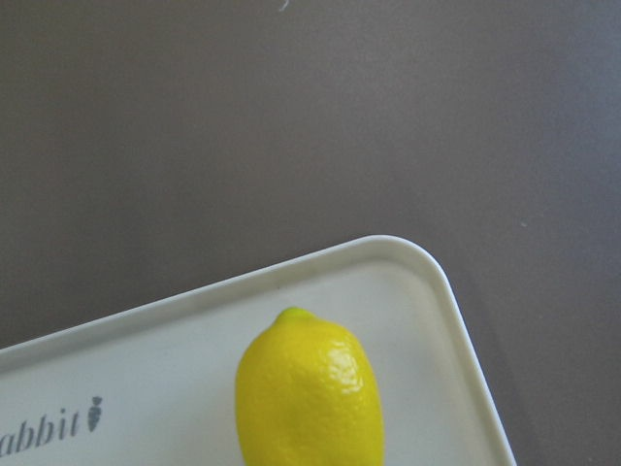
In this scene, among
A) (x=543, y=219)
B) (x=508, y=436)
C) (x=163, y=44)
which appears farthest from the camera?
(x=163, y=44)

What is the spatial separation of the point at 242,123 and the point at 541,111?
172mm

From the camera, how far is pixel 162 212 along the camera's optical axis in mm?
261

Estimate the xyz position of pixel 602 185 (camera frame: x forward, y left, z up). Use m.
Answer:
(0.238, -0.154, 0.024)

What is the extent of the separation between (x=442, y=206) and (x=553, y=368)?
9.6cm

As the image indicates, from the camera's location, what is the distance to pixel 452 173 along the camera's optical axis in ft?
0.81

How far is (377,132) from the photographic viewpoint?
0.26 metres

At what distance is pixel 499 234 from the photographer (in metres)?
0.24

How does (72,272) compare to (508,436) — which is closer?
(508,436)

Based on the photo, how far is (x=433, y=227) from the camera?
241 millimetres

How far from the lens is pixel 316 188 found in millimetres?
254

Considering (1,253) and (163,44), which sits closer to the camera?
(1,253)

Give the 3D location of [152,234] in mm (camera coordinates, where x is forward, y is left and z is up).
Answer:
(258, 91, -2)

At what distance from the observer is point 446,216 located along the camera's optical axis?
0.24m

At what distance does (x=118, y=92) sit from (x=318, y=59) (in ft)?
0.42

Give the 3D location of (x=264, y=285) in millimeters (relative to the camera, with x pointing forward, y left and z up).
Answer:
(238, 25, -29)

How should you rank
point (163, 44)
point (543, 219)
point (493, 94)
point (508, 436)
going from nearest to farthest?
point (508, 436) < point (543, 219) < point (493, 94) < point (163, 44)

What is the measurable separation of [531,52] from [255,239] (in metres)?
0.19

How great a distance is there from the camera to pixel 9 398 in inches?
9.53

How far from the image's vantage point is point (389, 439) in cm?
21.6

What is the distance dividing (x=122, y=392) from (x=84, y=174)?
131 mm

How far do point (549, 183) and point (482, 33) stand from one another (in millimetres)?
99

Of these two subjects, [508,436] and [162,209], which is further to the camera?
[162,209]
